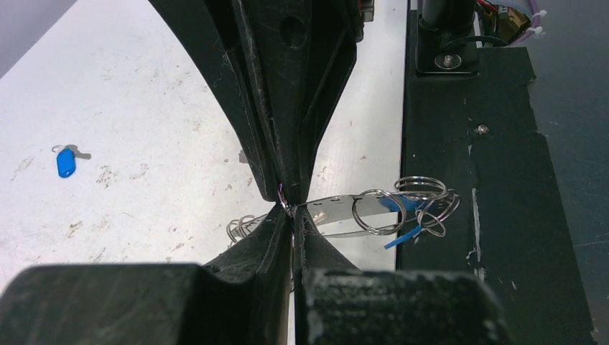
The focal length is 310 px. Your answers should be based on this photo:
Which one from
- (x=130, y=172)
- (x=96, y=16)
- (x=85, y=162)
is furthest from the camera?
(x=96, y=16)

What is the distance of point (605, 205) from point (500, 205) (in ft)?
0.27

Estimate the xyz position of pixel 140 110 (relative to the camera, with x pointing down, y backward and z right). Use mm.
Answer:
(-94, -441, -232)

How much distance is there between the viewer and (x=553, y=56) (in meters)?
0.36

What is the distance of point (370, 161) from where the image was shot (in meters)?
0.33

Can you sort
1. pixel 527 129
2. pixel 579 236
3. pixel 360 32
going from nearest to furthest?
pixel 360 32
pixel 579 236
pixel 527 129

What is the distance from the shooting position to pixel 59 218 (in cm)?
36.1

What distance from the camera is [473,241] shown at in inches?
10.50

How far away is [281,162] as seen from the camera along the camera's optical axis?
128mm

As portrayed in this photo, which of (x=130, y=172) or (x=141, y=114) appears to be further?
(x=141, y=114)

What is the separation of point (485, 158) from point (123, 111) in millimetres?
468

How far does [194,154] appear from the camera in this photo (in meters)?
0.38

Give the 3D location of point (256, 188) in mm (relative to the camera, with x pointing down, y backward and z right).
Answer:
(13, -335, -50)

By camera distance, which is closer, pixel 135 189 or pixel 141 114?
pixel 135 189

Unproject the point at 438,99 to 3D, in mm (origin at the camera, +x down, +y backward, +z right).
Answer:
(-88, -354, 155)

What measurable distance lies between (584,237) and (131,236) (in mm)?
422

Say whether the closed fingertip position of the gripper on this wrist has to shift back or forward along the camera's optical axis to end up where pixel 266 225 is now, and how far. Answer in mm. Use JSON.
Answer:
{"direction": "back", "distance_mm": 37}

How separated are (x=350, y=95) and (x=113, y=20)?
1.727 ft

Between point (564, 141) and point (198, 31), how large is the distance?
353 millimetres

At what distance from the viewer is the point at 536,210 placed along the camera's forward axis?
10.65 inches

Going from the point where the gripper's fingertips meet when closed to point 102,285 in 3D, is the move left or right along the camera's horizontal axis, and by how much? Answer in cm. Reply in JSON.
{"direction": "left", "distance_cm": 1.6}

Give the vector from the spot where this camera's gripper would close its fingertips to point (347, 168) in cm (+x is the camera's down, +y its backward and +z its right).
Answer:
(-2.5, -18.0, 5.2)

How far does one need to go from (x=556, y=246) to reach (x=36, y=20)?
3.058ft

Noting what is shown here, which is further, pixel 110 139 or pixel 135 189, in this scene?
pixel 110 139

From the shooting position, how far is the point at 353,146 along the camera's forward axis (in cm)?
34.3

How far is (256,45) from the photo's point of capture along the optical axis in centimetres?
9.8

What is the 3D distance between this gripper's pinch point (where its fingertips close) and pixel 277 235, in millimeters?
47
